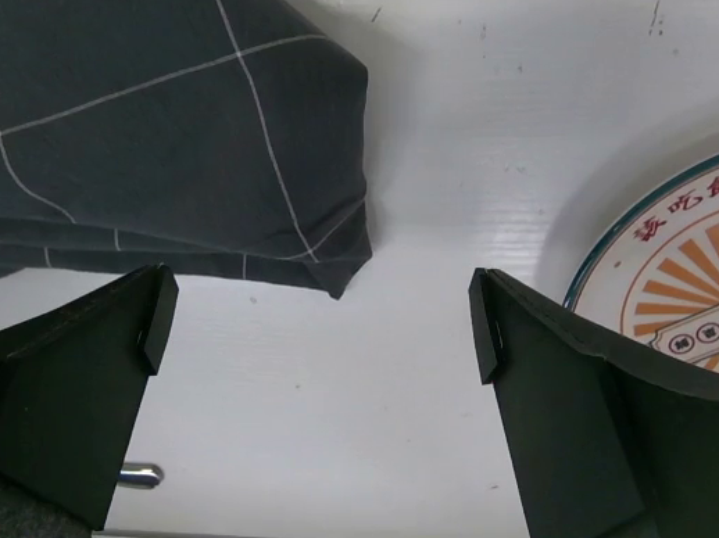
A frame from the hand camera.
[request] Let me know if the cloth located at (108, 103) or the plate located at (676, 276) is nearer to the fingertips.
[reply] The cloth.
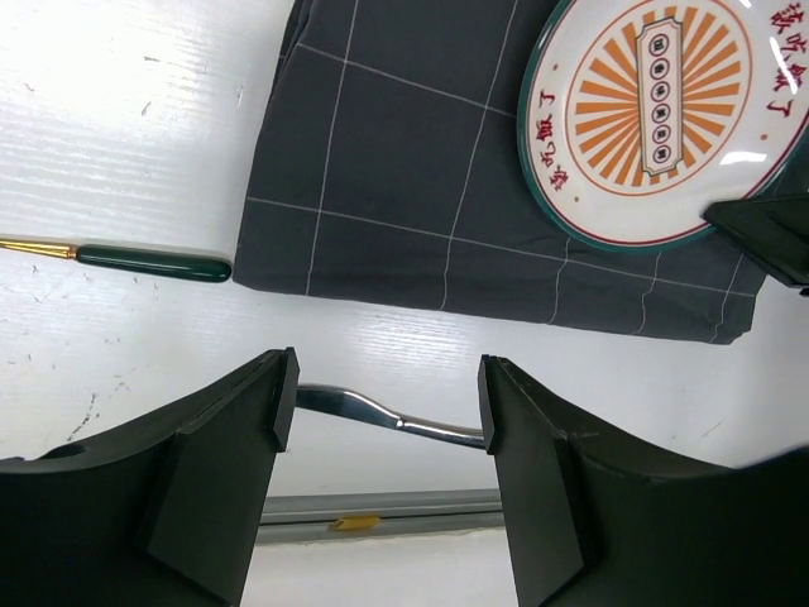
[request] Let me know if the cloth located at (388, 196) or the plate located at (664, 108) is nearer to the fingertips.
[reply] The cloth.
